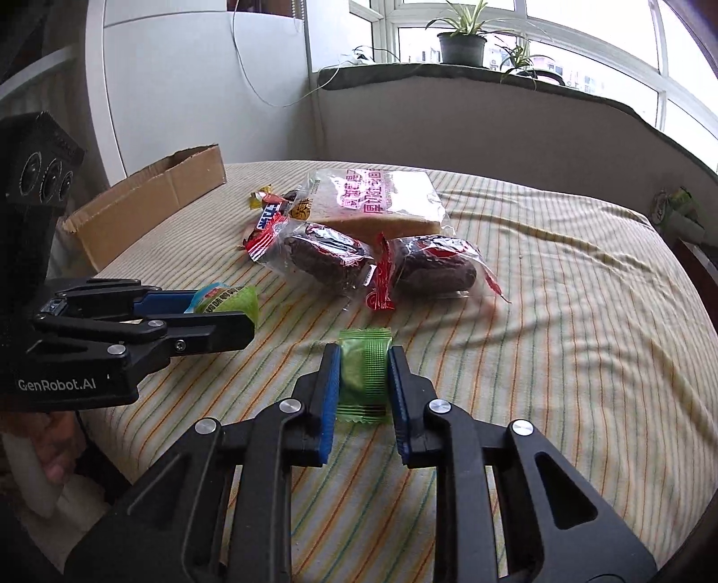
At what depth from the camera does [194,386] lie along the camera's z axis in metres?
0.12

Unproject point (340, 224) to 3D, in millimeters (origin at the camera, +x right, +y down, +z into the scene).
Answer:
(-13, -39, 182)

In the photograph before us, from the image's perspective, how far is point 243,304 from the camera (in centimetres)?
12.8

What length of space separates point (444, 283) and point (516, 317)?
48 millimetres

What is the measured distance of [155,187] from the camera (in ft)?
0.85

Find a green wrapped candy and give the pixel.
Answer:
(363, 376)

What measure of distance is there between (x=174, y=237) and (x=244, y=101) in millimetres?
480

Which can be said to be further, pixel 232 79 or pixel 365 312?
pixel 232 79

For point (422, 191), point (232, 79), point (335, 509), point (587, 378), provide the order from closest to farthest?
point (335, 509) < point (587, 378) < point (422, 191) < point (232, 79)

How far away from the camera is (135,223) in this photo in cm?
24.9

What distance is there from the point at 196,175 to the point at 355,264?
0.31 metres

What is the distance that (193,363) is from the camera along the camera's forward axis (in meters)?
0.13

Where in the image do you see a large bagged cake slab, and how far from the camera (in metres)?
[381,196], 0.194 metres

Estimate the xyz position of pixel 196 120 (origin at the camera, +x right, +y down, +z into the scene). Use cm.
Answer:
(-33.8, -33.6, 42.4)

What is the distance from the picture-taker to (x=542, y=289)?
0.16 metres

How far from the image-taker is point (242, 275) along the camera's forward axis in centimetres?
18.6

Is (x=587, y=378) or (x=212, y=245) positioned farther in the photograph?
(x=212, y=245)

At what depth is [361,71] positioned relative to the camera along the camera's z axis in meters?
0.61

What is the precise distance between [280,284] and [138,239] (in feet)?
0.81
